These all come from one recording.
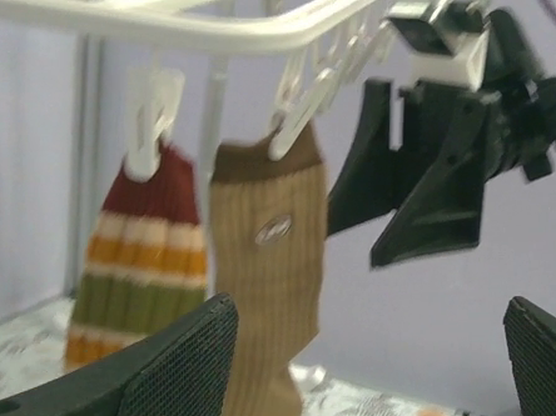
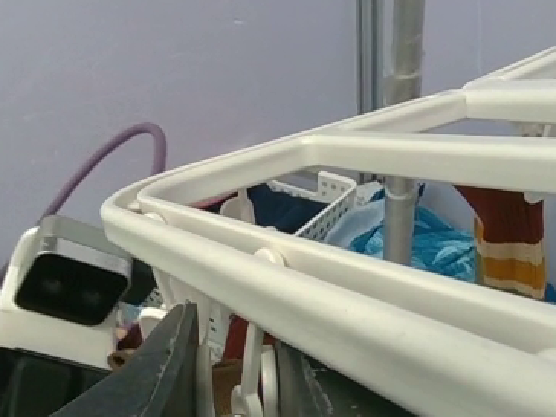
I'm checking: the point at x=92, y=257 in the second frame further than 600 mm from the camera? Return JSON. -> {"estimate": false}
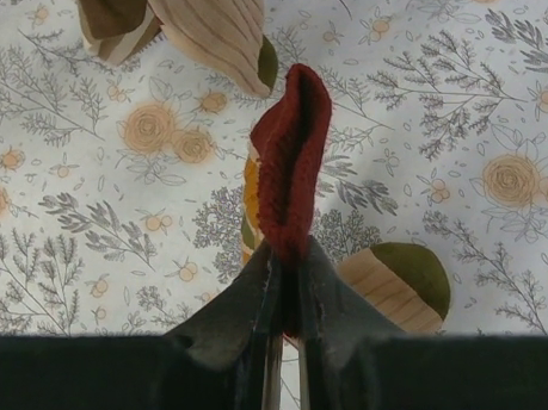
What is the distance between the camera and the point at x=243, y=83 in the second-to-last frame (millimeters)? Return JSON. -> {"estimate_mm": 942}
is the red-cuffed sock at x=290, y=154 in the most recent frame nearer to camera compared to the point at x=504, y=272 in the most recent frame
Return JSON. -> {"estimate": true}
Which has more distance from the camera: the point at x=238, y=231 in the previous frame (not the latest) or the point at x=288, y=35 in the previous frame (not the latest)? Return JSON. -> {"estimate": "point at x=288, y=35 in the previous frame (not the latest)"}
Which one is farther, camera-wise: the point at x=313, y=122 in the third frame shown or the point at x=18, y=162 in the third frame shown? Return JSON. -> {"estimate": "point at x=18, y=162 in the third frame shown"}
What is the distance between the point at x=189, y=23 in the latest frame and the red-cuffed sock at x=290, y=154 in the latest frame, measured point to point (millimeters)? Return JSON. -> {"estimate_mm": 132}
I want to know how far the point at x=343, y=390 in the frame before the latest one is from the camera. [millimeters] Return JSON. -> {"estimate_mm": 92}
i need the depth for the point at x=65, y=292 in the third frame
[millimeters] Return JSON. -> {"estimate_mm": 399}
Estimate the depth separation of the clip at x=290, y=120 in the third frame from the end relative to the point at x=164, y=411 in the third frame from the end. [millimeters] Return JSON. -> {"estimate_mm": 210}
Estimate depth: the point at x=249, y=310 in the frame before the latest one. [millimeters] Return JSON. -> {"estimate_mm": 122}
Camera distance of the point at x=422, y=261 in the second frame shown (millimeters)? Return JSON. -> {"estimate_mm": 773}
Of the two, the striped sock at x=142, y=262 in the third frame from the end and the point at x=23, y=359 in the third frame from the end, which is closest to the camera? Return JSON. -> {"estimate": "striped sock at x=142, y=262 in the third frame from the end"}
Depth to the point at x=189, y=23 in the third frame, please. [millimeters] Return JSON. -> {"estimate_mm": 236}
